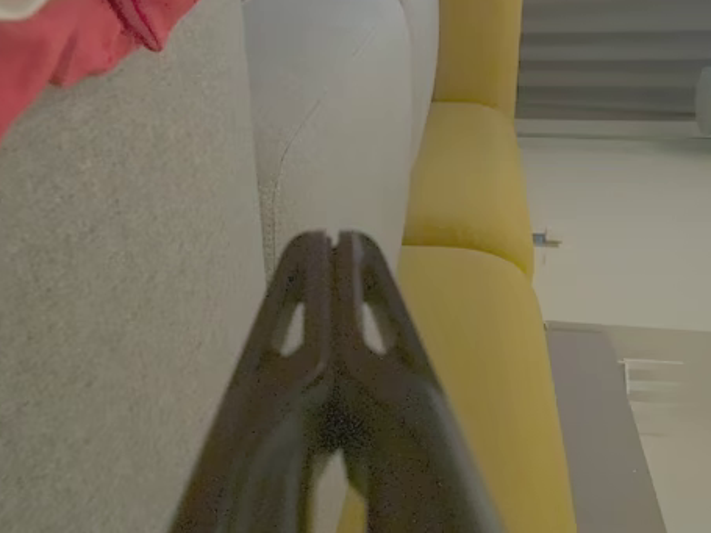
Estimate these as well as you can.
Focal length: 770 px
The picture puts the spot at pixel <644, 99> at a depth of 3.74 m.
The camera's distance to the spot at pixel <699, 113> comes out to 3.29 m.
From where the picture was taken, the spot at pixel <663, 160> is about 3.25 m away.
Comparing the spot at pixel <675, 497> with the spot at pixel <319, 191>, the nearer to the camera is the spot at pixel <319, 191>.
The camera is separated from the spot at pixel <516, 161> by 2.45 m.
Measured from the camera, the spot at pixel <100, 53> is 0.19 m away.
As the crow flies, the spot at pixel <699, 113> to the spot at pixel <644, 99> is 0.48 m.
